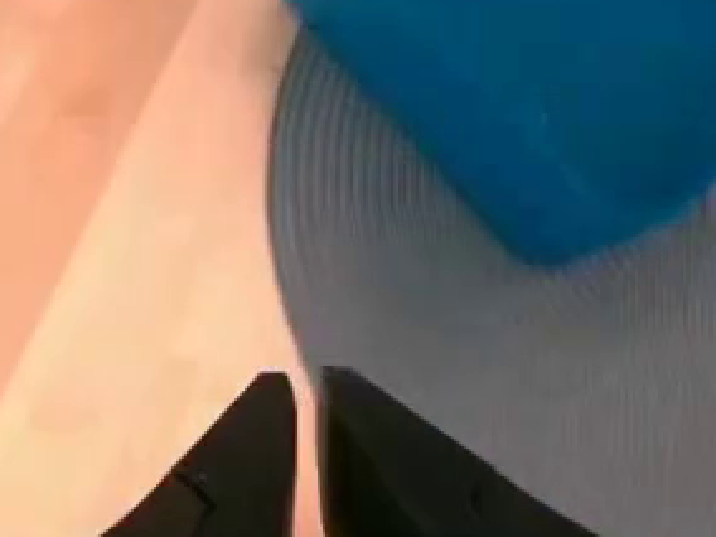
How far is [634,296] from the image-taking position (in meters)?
0.350

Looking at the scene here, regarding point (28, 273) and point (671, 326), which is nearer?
point (28, 273)

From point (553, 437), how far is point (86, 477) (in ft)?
0.565

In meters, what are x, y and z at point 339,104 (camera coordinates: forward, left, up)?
(0.352, 0.009, 0.070)

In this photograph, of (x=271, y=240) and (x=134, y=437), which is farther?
(x=271, y=240)

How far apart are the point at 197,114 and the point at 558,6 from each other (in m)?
0.175

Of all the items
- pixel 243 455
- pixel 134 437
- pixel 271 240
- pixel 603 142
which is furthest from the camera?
pixel 603 142

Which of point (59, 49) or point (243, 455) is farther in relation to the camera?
point (59, 49)

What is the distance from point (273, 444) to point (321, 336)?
0.236 metres

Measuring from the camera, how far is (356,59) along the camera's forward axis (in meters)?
0.341

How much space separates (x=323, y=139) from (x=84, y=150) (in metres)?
0.100

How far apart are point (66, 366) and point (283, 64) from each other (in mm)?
160

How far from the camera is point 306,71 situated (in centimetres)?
35.5

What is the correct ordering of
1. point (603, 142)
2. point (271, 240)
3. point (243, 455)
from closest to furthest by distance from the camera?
1. point (243, 455)
2. point (271, 240)
3. point (603, 142)

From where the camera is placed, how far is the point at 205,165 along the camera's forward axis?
0.330 m

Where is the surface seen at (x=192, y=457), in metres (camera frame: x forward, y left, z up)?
(0.075, 0.016, -0.018)

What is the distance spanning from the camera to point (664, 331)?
0.347 metres

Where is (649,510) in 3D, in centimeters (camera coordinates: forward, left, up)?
(31.9, -10.3, -8.8)

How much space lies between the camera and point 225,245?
320 millimetres

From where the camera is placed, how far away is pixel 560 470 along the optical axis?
0.317 metres

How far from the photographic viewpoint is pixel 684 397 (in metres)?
0.338

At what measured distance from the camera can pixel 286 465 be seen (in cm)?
7.6

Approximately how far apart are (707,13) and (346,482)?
383 millimetres
